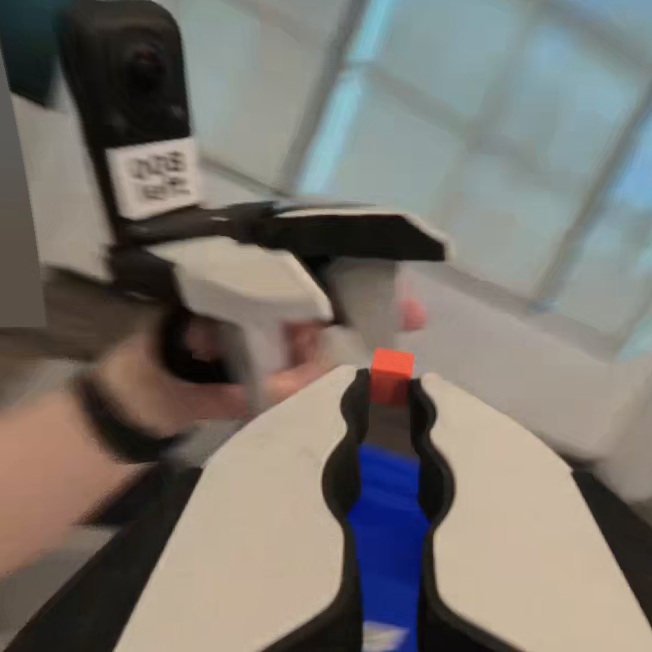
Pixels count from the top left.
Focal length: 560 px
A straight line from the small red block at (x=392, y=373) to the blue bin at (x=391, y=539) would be 57cm long.
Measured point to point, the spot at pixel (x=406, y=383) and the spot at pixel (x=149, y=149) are 18cm apart.
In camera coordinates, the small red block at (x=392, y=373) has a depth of 13cm.
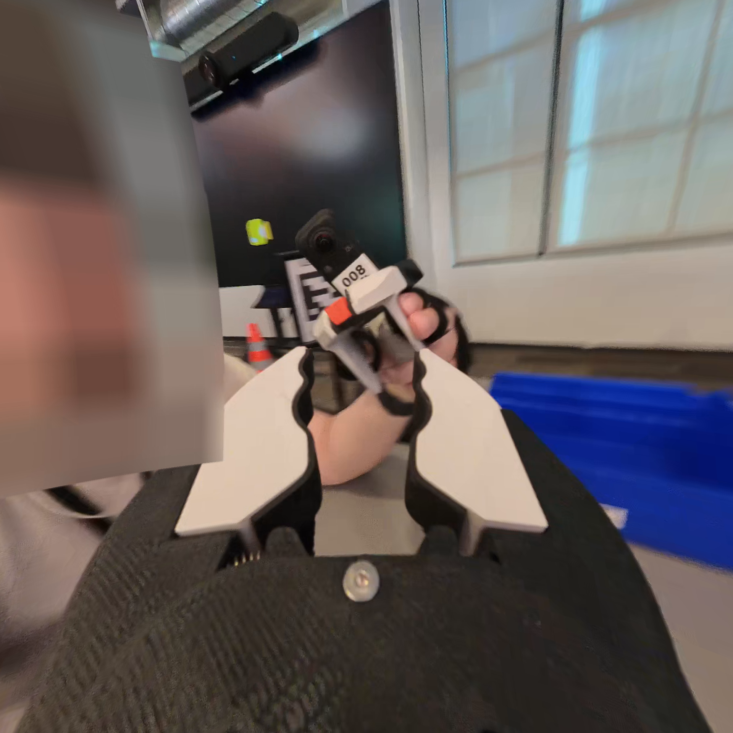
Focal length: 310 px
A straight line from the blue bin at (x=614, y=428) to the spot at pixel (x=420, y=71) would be 298cm long.
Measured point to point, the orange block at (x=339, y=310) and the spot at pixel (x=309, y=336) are 88cm apart.
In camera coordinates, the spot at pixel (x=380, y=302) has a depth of 16cm.
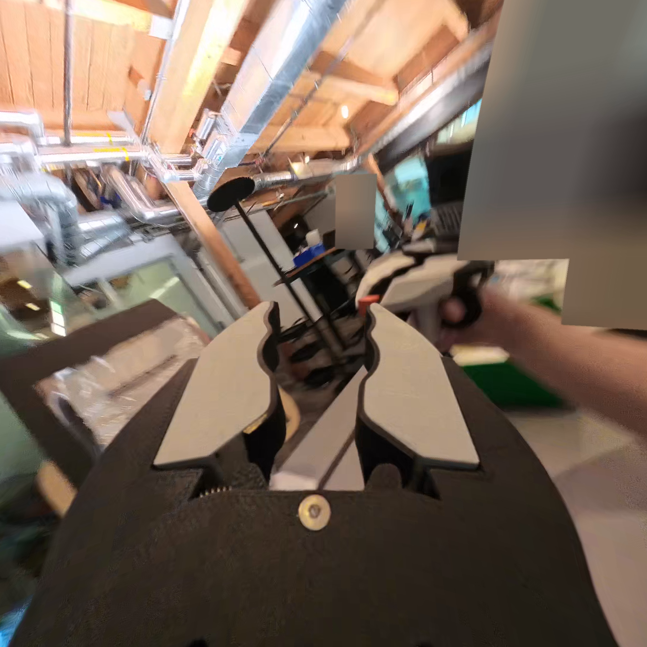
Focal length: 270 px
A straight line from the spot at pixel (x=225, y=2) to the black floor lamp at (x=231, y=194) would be 118cm long.
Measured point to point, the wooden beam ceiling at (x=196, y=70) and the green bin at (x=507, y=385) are 297cm apart.
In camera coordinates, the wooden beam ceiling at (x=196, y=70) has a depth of 212cm.
